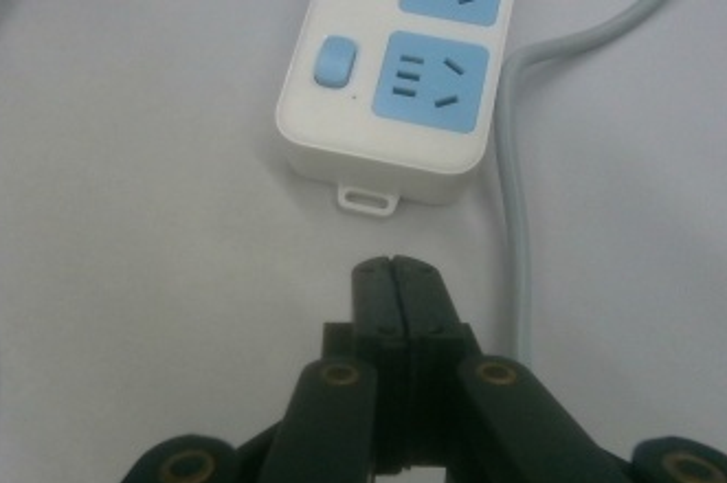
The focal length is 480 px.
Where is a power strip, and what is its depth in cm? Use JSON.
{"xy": [385, 104], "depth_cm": 15.8}
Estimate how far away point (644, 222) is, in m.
0.175
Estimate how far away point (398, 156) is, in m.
0.153
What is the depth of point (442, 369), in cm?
8.1
